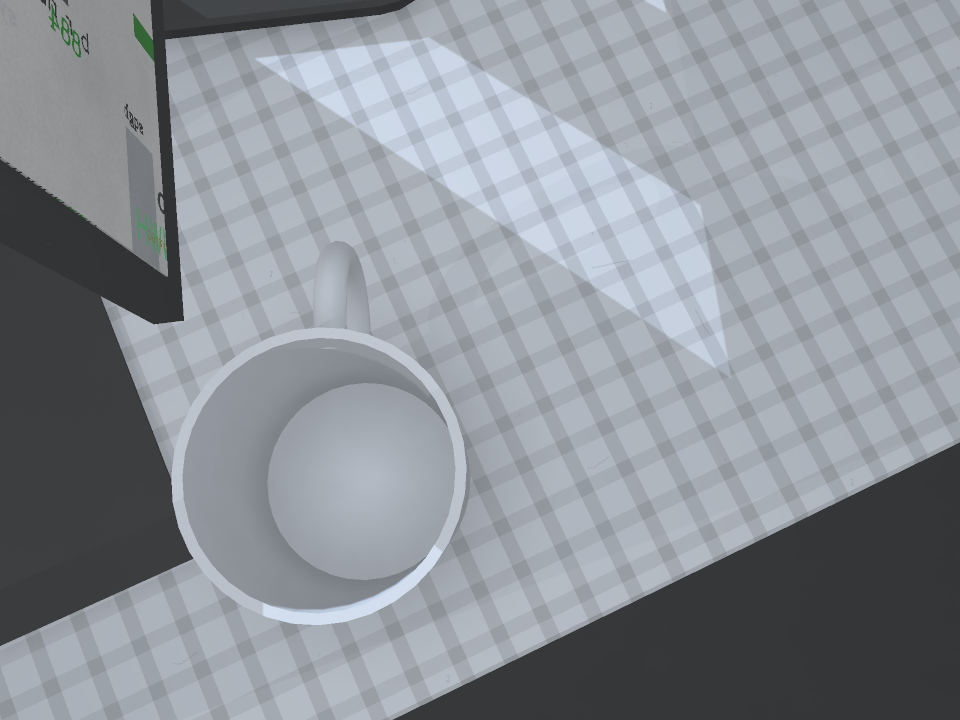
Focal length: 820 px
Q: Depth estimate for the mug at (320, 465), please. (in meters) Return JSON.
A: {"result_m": 0.313}
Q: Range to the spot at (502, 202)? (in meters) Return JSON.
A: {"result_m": 0.335}
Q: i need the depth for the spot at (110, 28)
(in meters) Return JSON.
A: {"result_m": 0.190}
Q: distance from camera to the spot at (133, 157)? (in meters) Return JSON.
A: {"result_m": 0.194}
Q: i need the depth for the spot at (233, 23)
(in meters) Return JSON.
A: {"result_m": 0.339}
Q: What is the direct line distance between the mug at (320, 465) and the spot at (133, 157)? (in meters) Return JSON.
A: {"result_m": 0.149}
